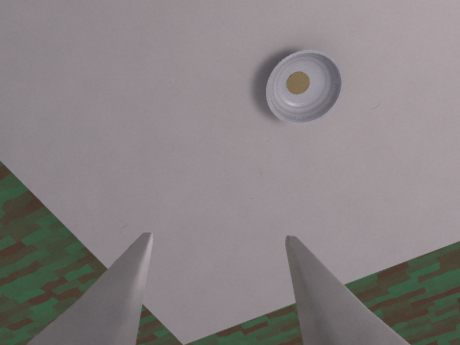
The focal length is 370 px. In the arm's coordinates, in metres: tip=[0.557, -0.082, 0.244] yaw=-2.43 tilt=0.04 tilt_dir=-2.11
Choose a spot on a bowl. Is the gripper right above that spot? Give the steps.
Bowl: at (314, 95)
Where the gripper would land: (205, 39)
Gap right in the picture ≈ 0.123 m
Gap up in the picture ≈ -0.058 m
Picture right, in the arm's axes = (cos(yaw), sin(yaw)) = (cos(-2.43), sin(-2.43)) = (-0.757, -0.653)
Picture up, in the arm's axes = (-sin(yaw), cos(yaw)) = (0.653, -0.757)
Move = gap right * picture right + gap up * picture up = 0.123 * (-0.757, -0.653) + (-0.058) * (0.653, -0.757) = (-0.131, -0.036) m
Target = tip + move = (0.557, -0.082) + (-0.131, -0.036) = (0.426, -0.118) m
Distance to move = sqrt((-0.131)^2 + (-0.036)^2) = 0.136 m
Lined up (within 0.02 m)? 0.136 >= 0.02, so no
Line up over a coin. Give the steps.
Coin: at (298, 83)
Where the gripper would land: (205, 39)
Gap right in the picture ≈ 0.102 m
Gap up in the picture ≈ -0.043 m
Picture right, in the arm's axes = (cos(yaw), sin(yaw)) = (cos(-2.43), sin(-2.43)) = (-0.757, -0.653)
Picture up, in the arm's axes = (-sin(yaw), cos(yaw)) = (0.653, -0.757)
Move = gap right * picture right + gap up * picture up = 0.102 * (-0.757, -0.653) + (-0.043) * (0.653, -0.757) = (-0.105, -0.034) m
Target = tip + move = (0.557, -0.082) + (-0.105, -0.034) = (0.452, -0.116) m
Distance to move = sqrt((-0.105)^2 + (-0.034)^2) = 0.110 m
Lined up to begin with (within 0.02 m)? 0.110 >= 0.02, so no
